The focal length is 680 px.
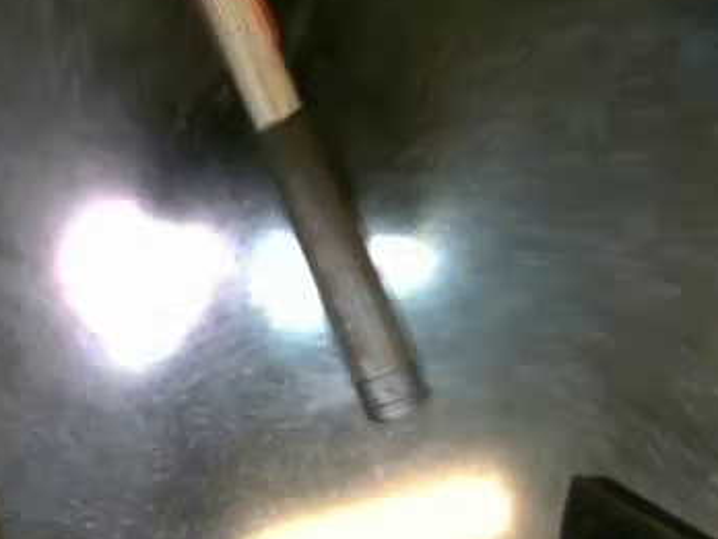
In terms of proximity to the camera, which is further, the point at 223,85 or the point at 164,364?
the point at 164,364

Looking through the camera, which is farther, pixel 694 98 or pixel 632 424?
pixel 632 424

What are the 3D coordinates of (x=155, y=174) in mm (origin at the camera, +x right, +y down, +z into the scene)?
(-49, -23, 157)

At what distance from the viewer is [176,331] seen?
0.171 meters

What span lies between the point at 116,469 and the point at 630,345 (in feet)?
0.468

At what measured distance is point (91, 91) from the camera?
0.491 feet

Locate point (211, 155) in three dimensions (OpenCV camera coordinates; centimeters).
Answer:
(-3.5, -2.7, 15.7)

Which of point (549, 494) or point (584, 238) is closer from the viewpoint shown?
point (584, 238)

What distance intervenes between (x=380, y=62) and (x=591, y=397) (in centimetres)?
10.4

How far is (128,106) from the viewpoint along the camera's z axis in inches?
5.96

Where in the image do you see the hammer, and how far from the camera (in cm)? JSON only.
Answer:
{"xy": [322, 275], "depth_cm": 16.8}

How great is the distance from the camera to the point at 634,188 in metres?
0.168

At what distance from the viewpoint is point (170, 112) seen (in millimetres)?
153

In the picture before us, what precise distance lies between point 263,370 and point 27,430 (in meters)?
0.068

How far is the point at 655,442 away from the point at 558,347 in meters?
0.042

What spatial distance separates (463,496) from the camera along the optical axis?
0.196m

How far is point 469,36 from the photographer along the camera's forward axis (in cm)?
15.3

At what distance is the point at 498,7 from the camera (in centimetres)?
15.1
